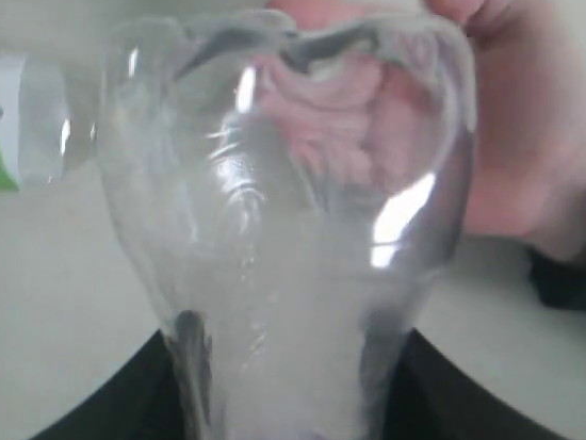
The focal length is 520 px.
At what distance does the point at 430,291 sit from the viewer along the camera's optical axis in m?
0.321

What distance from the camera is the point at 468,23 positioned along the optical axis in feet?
0.685

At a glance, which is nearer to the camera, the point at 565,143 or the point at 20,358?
the point at 565,143

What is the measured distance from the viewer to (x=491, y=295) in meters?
0.325

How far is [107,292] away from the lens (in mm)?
308

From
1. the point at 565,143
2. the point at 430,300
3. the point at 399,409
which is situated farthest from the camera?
the point at 430,300

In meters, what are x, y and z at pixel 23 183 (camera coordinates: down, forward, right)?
(-0.016, 0.234, -0.121)

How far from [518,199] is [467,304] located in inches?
5.05

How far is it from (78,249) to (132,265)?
3.2 centimetres

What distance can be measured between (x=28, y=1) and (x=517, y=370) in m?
0.355

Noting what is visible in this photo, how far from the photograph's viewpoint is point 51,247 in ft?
0.987

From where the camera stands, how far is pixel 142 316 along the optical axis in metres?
0.312

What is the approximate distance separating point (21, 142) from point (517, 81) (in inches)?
8.11

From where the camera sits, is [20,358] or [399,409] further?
[20,358]

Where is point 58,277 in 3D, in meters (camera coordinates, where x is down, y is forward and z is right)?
(0.033, 0.304, -0.136)

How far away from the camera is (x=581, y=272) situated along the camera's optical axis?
0.774 ft

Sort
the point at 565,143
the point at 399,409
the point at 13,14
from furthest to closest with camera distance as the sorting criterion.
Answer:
1. the point at 13,14
2. the point at 565,143
3. the point at 399,409

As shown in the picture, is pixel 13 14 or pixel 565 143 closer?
pixel 565 143

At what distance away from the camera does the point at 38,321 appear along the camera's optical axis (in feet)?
1.008

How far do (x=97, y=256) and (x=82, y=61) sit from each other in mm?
110

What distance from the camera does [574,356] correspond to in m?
0.337

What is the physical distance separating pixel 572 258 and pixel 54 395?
0.289m

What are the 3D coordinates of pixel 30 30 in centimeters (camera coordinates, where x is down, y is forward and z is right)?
(-10.3, 28.0, -14.2)
